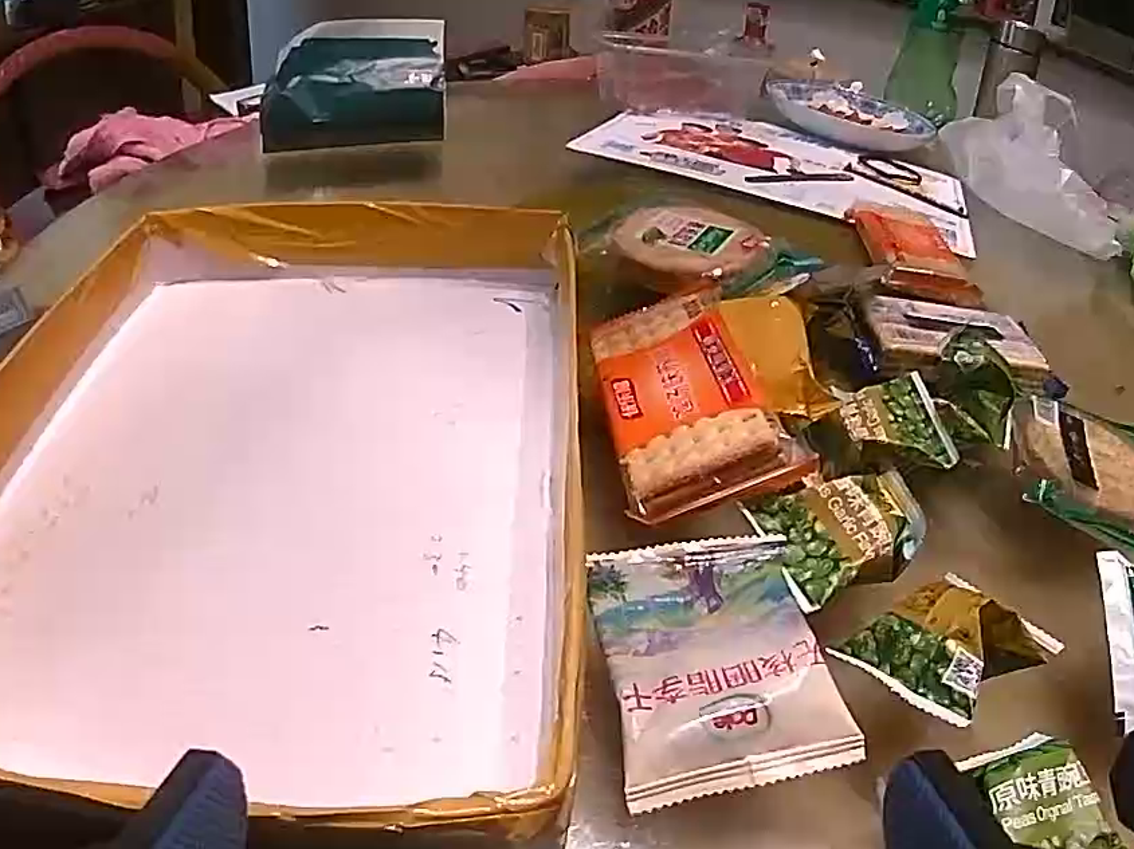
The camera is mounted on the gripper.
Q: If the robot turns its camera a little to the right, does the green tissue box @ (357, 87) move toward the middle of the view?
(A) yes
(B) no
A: (B)
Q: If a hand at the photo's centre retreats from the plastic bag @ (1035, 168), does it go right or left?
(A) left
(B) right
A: (A)
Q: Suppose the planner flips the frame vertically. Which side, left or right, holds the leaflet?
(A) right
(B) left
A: (A)
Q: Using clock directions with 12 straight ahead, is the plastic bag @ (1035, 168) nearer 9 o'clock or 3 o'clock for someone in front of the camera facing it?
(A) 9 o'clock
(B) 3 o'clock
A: (A)
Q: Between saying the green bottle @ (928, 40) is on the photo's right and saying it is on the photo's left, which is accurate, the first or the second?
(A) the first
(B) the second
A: (A)
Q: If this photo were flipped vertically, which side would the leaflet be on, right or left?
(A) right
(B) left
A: (A)
